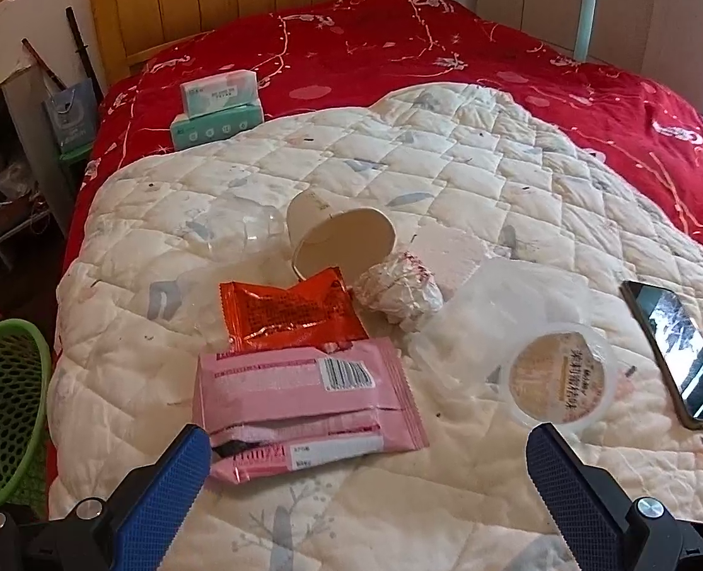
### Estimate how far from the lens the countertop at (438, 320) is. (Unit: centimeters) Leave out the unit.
Not in this picture

